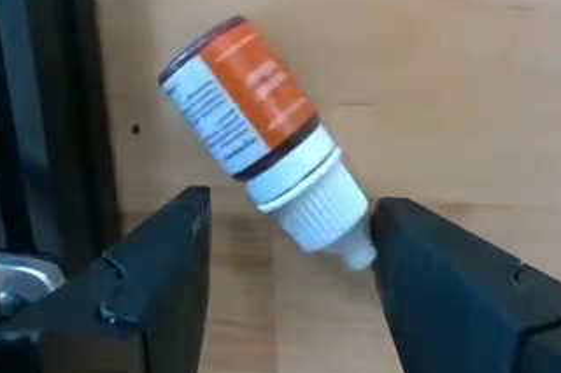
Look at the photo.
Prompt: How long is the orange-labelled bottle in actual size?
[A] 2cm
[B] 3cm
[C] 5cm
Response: C

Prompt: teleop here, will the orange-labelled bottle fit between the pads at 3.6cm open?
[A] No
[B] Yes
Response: B

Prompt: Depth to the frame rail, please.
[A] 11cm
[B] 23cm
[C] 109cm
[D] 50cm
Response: A

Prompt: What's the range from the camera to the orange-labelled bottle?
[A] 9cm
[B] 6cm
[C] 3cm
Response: A

